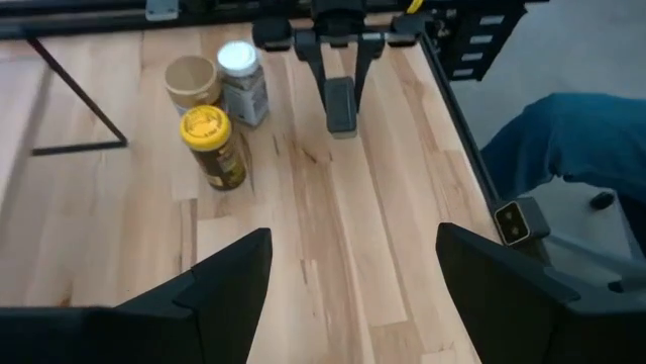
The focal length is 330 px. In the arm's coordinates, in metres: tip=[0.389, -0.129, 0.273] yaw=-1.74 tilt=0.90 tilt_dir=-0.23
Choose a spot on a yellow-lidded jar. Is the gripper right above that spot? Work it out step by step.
Yellow-lidded jar: pixel (205, 126)
Where the gripper would land: (319, 339)
Offset right in the picture ≈ -0.120 m
Offset up in the picture ≈ 0.178 m
Picture right, in the arm's axes = (cos(yaw), sin(yaw)) = (cos(-1.74), sin(-1.74)) = (-0.168, -0.986)
Picture up, in the arm's axes = (-sin(yaw), cos(yaw)) = (0.986, -0.168)
Move = offset right × picture right + offset up × picture up = -0.120 × (-0.168, -0.986) + 0.178 × (0.986, -0.168) = (0.196, 0.088) m
Goal = tip + move = (0.389, -0.129) + (0.196, 0.088) = (0.585, -0.041) m
Length of the move = √(0.196² + 0.088²) = 0.215 m
Lined up (within 0.02 m)? 0.215 ≥ 0.02, so no
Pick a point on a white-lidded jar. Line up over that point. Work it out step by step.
White-lidded jar: pixel (238, 60)
Where the gripper would land: (319, 339)
Offset right in the picture ≈ -0.098 m
Offset up in the picture ≈ 0.272 m
Picture right, in the arm's axes = (cos(yaw), sin(yaw)) = (cos(-1.74), sin(-1.74)) = (-0.168, -0.986)
Picture up, in the arm's axes = (-sin(yaw), cos(yaw)) = (0.986, -0.168)
Move = offset right × picture right + offset up × picture up = -0.098 × (-0.168, -0.986) + 0.272 × (0.986, -0.168) = (0.285, 0.051) m
Goal = tip + move = (0.389, -0.129) + (0.285, 0.051) = (0.674, -0.078) m
Length of the move = √(0.285² + 0.051²) = 0.290 m
Lined up before the move (within 0.02 m)? 0.290 ≥ 0.02, so no
